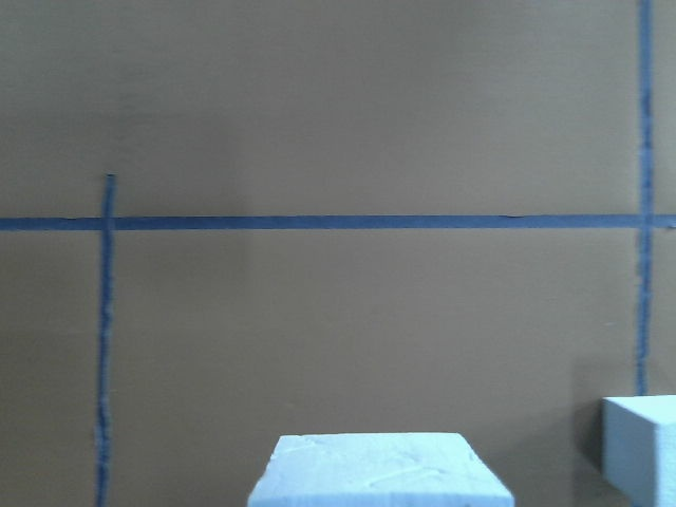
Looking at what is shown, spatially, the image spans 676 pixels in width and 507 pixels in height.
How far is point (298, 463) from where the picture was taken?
127mm

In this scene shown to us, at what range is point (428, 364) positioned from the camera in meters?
0.367

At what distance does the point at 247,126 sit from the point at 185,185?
0.210 ft

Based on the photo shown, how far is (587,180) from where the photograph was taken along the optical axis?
364mm

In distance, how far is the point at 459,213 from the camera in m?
0.365

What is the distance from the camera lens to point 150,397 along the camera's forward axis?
14.51 inches

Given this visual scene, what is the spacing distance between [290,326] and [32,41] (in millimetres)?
290

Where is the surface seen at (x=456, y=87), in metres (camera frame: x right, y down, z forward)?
(0.088, -0.126, 0.364)

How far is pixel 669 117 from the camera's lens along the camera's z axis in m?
0.363

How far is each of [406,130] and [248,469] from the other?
0.916 ft

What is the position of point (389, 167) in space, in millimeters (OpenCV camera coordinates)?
(38, -66, 365)

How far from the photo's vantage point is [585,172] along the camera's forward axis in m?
0.364

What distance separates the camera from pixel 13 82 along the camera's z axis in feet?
1.208

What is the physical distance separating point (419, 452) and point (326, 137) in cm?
27.2

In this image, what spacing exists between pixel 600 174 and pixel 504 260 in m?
0.095

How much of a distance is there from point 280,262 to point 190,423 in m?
0.138

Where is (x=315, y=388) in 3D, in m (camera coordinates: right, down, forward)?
(-0.017, 0.099, 0.367)

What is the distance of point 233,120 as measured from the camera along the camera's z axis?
366 millimetres
